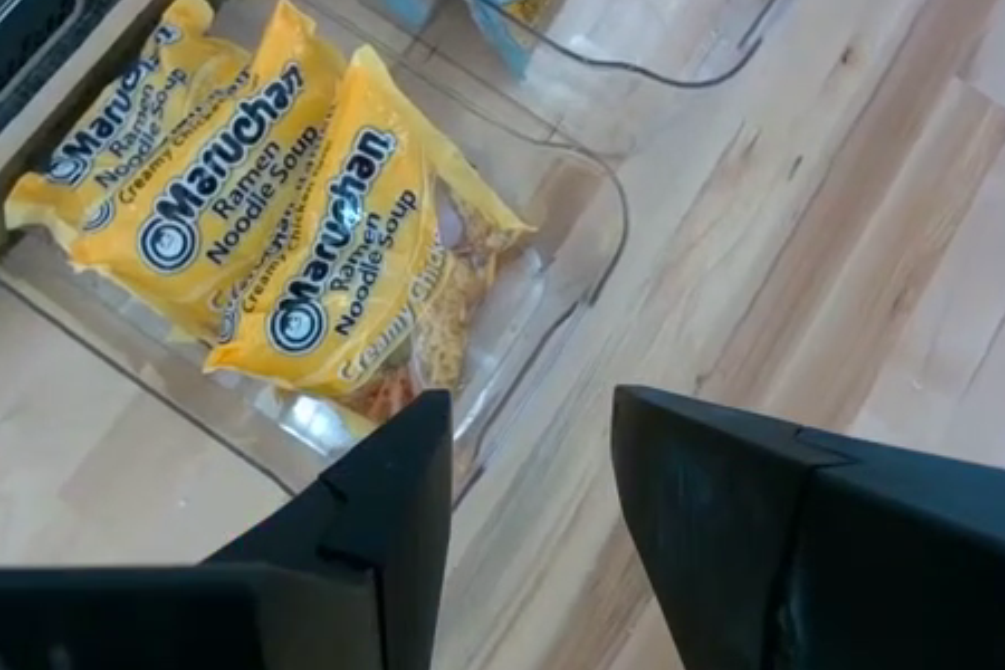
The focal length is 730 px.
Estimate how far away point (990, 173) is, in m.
0.408
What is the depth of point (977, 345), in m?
0.386
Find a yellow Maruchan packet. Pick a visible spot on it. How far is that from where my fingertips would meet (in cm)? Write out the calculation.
Where the fingertips would meet: at (531, 424), depth ≈ 11.0 cm
Yellow Maruchan packet: at (351, 322), depth ≈ 28.8 cm
Ahead = object depth - fingertip depth = 28.8 - 11.0 = 17.8 cm
Right of the fingertips ≈ -5.5 cm
Down from the fingertips ≈ -0.9 cm
Distance = sqrt(ahead^2 + right^2 + down^2) = sqrt(17.8^2 + (-5.5)^2 + (-0.9)^2) = 18.7 cm
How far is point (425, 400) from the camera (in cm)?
10.0
